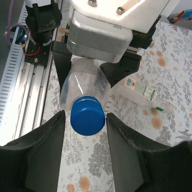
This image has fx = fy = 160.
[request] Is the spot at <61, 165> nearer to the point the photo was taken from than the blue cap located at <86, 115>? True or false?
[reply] false
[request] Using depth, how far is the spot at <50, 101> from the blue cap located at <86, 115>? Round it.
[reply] Somewhere around 14in.
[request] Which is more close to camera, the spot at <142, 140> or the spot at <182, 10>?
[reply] The spot at <142, 140> is the nearer one.
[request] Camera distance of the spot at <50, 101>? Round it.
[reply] Estimated at 18in.
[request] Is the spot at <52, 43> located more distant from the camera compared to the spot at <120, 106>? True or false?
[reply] false
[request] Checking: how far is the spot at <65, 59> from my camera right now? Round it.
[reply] Estimated at 7in.
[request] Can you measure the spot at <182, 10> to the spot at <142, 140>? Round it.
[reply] Estimated: 35in.
